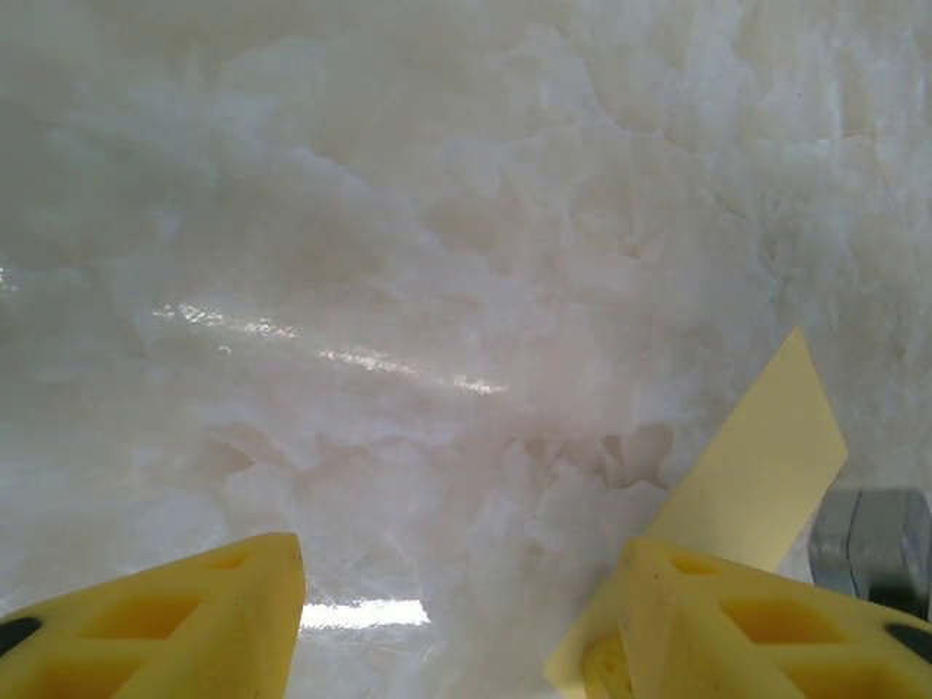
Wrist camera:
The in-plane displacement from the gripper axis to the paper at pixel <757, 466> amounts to 137 mm right and 89 mm down.
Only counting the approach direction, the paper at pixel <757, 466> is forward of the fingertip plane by 144 mm.
